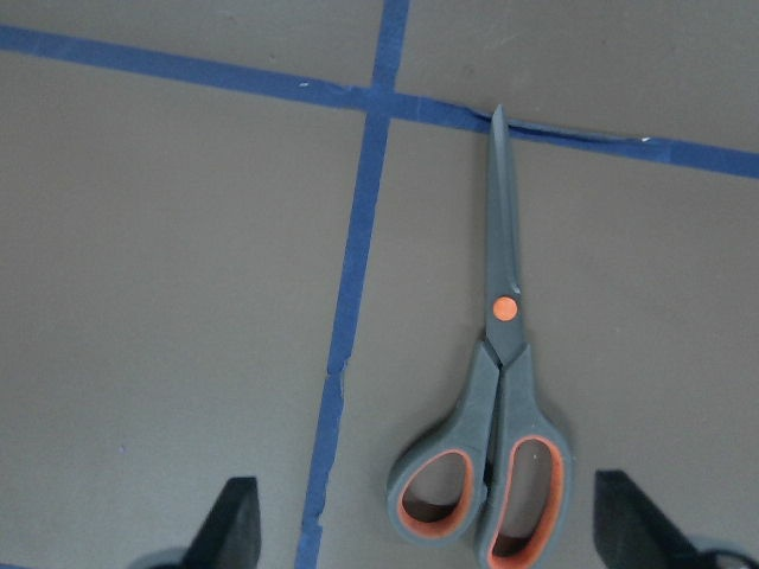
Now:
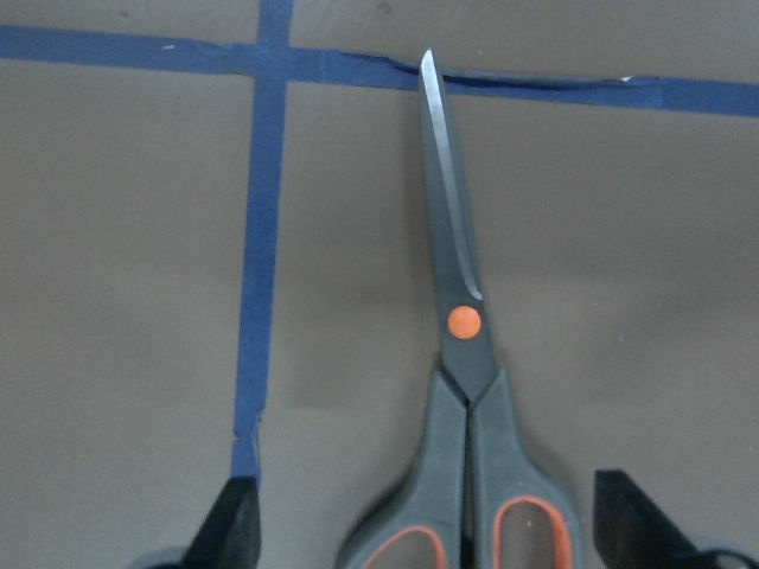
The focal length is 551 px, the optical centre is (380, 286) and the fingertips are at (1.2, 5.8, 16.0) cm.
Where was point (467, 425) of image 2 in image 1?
[498, 382]
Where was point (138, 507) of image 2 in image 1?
[251, 418]
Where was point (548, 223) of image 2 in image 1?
[574, 241]
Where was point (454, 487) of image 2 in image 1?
[485, 425]
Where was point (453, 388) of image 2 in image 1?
[491, 354]
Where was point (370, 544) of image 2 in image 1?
[420, 459]
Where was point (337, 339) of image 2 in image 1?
[409, 311]
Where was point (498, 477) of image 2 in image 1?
[517, 420]
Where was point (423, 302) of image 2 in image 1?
[476, 290]
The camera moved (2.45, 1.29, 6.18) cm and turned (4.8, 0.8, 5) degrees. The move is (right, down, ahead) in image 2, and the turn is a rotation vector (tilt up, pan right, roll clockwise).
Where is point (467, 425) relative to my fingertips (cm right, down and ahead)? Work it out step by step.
In image 1: (498, 382)
Lens distortion: small
Without the rotation = (498, 382) rotated by (-4.8, -0.8, -5) degrees = (502, 419)
Disparity in x = 502 - 467 = 35 px
Pixels from centre = 502 - 380 = 122 px
Depth = (focal length * move right - pixels from centre * move ahead) / disparity = (551 * 2.45 - 122 * 6.18) / 35 = (1349.95 - 753.96) / 35 = 595.99 / 35 = 17.0 cm
Right of the camera = (x - centre x) * depth / focal length = (467 - 380) * 17.0 / 551 = 2.7 cm
Down from the camera = (y - centre y) * depth / focal length = (425 - 286) * 17.0 / 551 = 4.3 cm
From the fingertips = (right, down, depth) - fingertips = (2.7, 4.3, 17.0) - (1.2, 5.8, 16.0) = (1.5, -1.5, 1.0) cm
Is that point where the fingertips would close? maybe
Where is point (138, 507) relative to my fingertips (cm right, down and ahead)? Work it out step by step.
In image 1: (251, 418)
Lens distortion: small
Without the rotation = (251, 418) rotated by (-4.8, -0.8, -5) degrees = (254, 480)
Disparity in x = 254 - 138 = 116 px
Pixels from centre = 254 - 380 = -126 px
Depth = (focal length * move right - pixels from centre * move ahead) / disparity = (551 * 2.45 - (-126) * 6.18) / 116 = (1349.95 - (-778.68)) / 116 = 2128.63 / 116 = 18.4 cm
Right of the camera = (x - centre x) * depth / focal length = (138 - 380) * 18.4 / 551 = -8.1 cm
Down from the camera = (y - centre y) * depth / focal length = (507 - 286) * 18.4 / 551 = 7.4 cm
From the fingertips = (right, down, depth) - fingertips = (-8.1, 7.4, 18.4) - (1.2, 5.8, 16.0) = (-9.3, 1.6, 2.4) cm
Is that point where the fingertips would close? no
